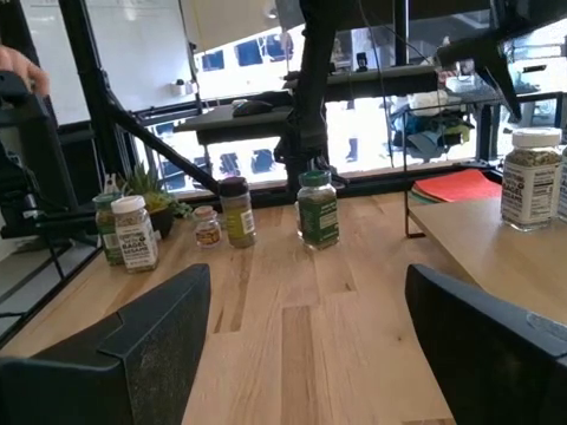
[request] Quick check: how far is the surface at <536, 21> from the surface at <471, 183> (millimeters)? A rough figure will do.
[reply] 362 mm
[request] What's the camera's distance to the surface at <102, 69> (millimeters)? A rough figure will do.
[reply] 676 mm
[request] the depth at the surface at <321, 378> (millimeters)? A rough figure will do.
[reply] 324 mm
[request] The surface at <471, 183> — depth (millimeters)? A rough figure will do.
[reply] 689 mm
